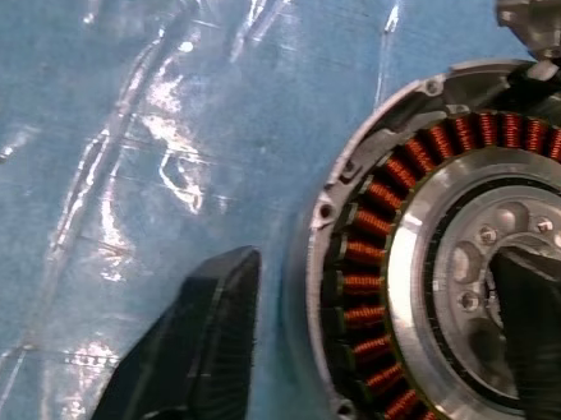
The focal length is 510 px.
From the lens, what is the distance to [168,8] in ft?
0.393

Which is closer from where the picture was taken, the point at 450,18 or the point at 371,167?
the point at 371,167

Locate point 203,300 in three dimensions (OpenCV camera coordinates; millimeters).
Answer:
(-12, 15, 84)

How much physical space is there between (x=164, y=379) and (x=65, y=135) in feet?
0.210

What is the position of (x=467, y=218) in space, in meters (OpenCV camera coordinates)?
(0.039, 0.002, 0.102)

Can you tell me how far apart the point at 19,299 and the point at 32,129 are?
3.4cm

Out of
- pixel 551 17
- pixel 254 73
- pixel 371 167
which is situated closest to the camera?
pixel 551 17

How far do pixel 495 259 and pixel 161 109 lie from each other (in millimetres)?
79

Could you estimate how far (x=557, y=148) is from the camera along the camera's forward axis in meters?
0.109

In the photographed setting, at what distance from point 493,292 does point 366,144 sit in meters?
0.040

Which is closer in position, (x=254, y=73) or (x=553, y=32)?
(x=553, y=32)

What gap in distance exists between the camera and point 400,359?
0.095m

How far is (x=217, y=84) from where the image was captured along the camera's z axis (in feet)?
0.393

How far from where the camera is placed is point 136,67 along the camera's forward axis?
11.5 centimetres

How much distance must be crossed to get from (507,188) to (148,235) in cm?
7.7

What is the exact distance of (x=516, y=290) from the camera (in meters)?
0.090

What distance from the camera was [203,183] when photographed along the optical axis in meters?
0.114

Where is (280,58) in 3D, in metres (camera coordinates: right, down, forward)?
(0.000, -0.037, 0.125)

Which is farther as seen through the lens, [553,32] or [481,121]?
[481,121]

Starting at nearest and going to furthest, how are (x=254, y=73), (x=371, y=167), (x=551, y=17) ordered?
(x=551, y=17) < (x=371, y=167) < (x=254, y=73)

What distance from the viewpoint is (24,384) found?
98mm

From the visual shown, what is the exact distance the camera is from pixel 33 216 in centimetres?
10.4

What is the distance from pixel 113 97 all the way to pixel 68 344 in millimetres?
52
